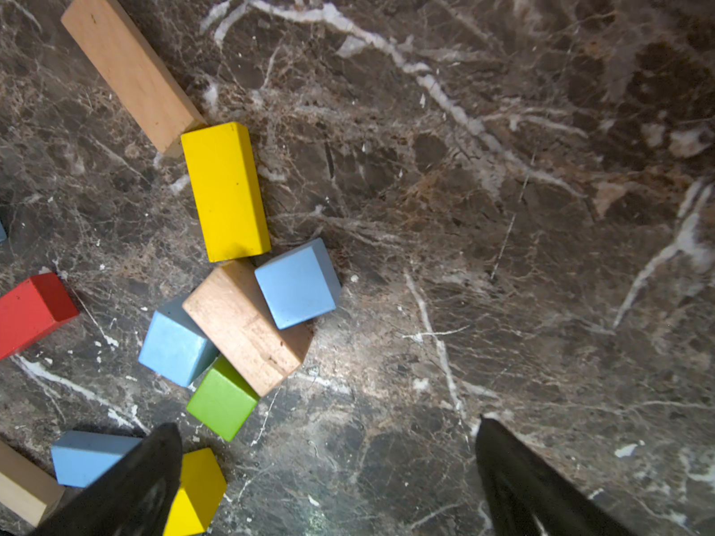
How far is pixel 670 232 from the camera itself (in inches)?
6.14

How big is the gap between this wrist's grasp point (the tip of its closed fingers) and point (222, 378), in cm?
7.8

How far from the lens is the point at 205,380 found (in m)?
0.147

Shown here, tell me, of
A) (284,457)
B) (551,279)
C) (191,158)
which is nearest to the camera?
(191,158)

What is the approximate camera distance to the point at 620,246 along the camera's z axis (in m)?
0.158

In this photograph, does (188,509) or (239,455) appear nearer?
(188,509)

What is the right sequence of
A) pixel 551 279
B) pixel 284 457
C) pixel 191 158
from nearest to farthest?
pixel 191 158 → pixel 551 279 → pixel 284 457

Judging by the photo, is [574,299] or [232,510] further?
[232,510]

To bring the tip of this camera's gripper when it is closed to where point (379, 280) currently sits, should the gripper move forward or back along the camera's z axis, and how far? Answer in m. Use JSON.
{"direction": "forward", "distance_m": 0.069}

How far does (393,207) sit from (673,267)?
13.5 cm

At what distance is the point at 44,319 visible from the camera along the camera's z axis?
0.159 meters

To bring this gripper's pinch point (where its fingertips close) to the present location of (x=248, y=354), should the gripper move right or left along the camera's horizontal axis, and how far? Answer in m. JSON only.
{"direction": "left", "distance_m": 0.045}

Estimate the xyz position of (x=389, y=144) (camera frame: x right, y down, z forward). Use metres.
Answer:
(0.015, -0.057, 0.151)

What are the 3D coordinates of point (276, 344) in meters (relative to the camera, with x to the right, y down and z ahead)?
(-0.039, 0.034, 0.141)

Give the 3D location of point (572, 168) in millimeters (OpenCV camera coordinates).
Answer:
(99, -43, 151)

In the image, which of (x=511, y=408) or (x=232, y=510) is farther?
(x=232, y=510)

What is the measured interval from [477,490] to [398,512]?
0.164 ft

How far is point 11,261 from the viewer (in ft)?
0.551

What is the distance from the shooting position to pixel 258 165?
0.153 metres

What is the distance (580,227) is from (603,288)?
0.032 m

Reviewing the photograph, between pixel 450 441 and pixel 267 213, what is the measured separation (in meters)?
0.161

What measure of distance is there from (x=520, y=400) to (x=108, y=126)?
10.49 inches

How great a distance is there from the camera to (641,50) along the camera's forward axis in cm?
14.2

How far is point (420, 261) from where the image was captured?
162 millimetres

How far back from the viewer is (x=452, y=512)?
0.629 ft

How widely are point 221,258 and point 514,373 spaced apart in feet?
0.546

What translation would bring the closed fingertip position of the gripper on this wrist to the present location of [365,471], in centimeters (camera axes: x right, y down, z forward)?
(1.3, 6.8, 9.3)
